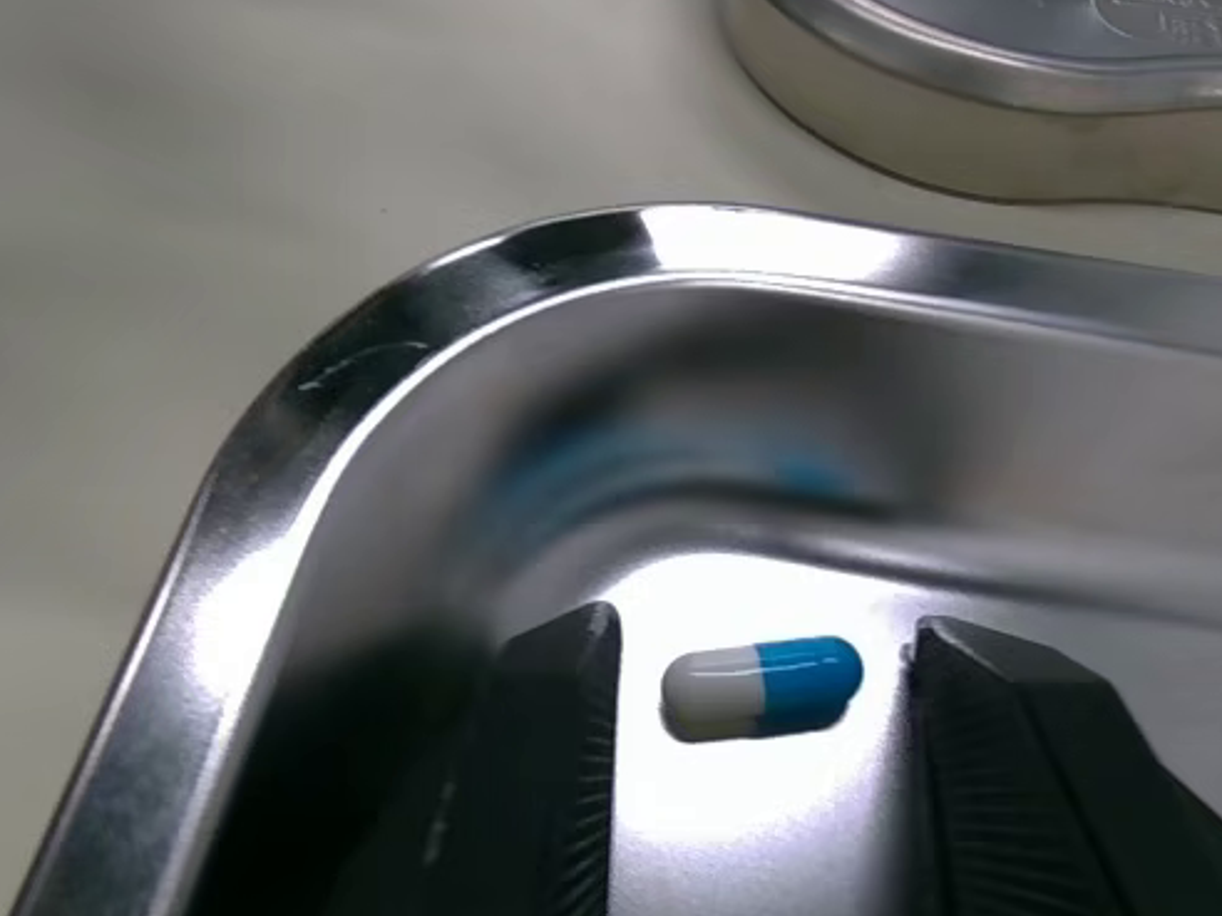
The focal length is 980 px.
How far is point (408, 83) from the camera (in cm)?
14.8
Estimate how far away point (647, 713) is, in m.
0.104
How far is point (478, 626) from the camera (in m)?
0.103
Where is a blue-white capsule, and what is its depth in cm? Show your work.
Location: (763, 683)
Edge pixels: (662, 704), (859, 678)
Size in the image = sqrt((859 - 662)^2 + (704 - 678)^2) = 199 px
Actual size: about 2.1 cm
Distance from the camera = focal length * actual size / size in the image = 980 * 2.1 / 199 = 10.3 cm
